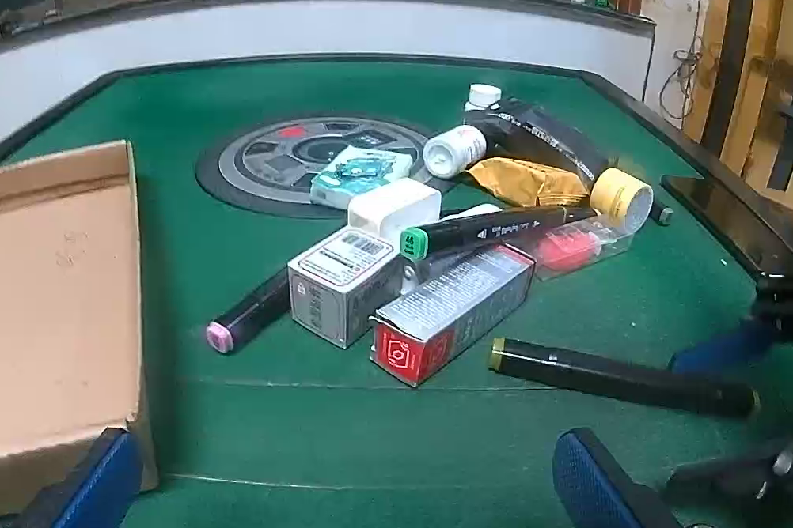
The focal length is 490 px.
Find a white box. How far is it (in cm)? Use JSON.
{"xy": [337, 281], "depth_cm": 21.1}
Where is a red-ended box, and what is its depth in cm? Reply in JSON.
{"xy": [453, 313], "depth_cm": 20.4}
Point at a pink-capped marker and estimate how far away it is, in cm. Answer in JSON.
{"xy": [246, 313], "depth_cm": 22.4}
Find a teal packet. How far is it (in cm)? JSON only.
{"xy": [362, 171], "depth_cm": 33.0}
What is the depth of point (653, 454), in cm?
16.6
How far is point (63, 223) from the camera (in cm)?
30.9
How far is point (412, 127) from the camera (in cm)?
44.9
